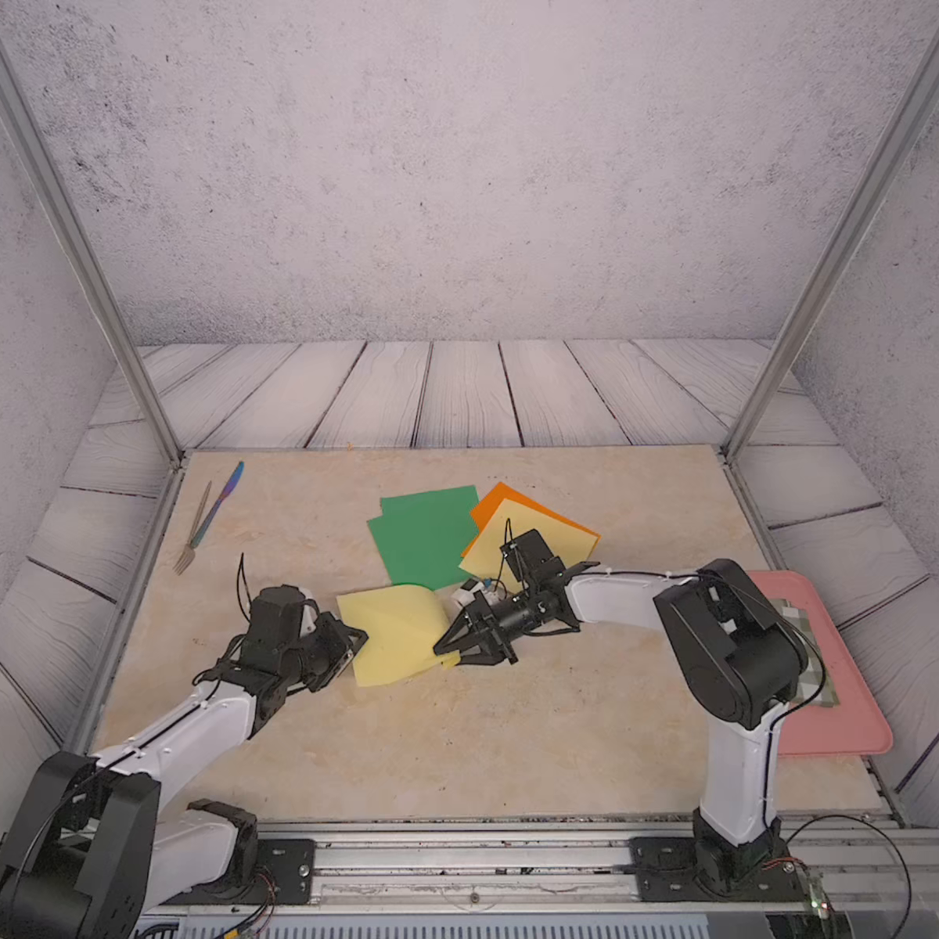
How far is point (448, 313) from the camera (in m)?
1.05
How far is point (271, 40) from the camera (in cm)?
74.6
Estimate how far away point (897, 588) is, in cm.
85.3
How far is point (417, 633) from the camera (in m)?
0.88
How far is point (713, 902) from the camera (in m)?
0.72
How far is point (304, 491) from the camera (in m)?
1.17
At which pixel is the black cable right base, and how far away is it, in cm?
(796, 827), 75.4 cm
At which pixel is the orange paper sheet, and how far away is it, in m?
(482, 513), 1.142 m
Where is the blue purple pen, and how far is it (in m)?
(237, 474), 1.212 m
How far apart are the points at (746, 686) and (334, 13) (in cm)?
88.0
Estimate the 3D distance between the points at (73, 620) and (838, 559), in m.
1.24
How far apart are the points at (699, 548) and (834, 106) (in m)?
0.68
